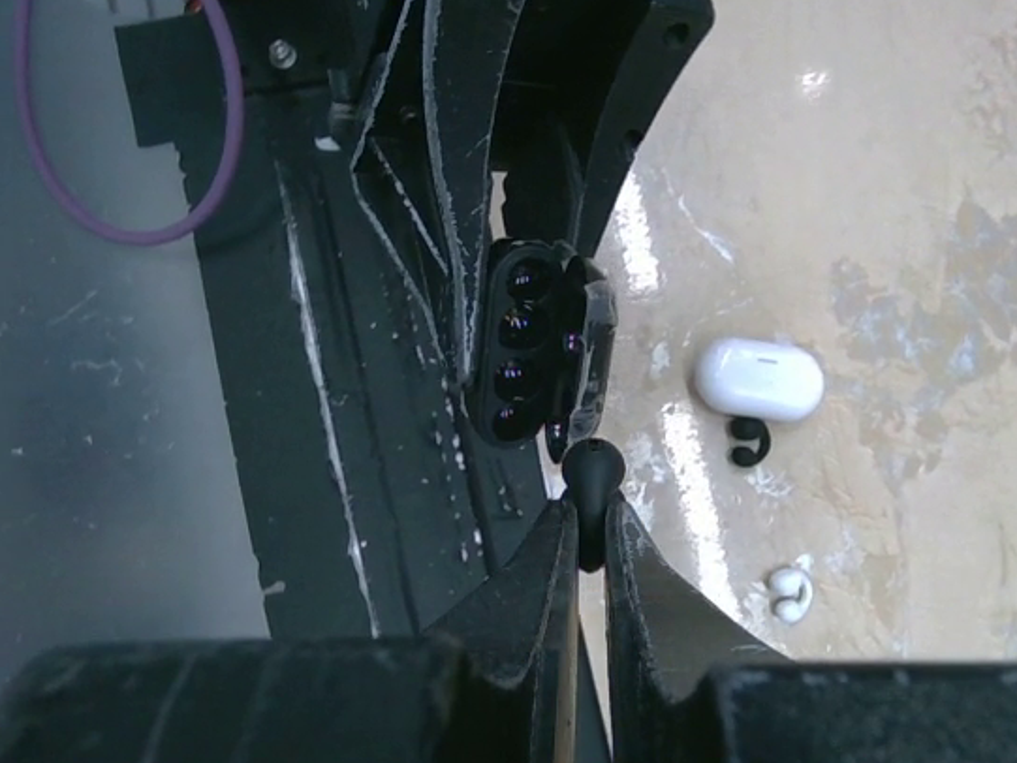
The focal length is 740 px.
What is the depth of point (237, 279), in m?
0.375
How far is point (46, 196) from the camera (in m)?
0.371
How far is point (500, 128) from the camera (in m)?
0.232
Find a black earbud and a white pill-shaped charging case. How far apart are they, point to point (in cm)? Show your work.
Black earbud: pixel (745, 429), depth ≈ 38.5 cm
White pill-shaped charging case: pixel (769, 382), depth ≈ 37.4 cm
Gap in the image plane ≈ 2.6 cm
Depth gap = 38.5 - 37.4 = 1.1 cm
Distance = √(gap in the image plane² + depth gap²) = √(2.6² + 1.1²) = 2.8 cm
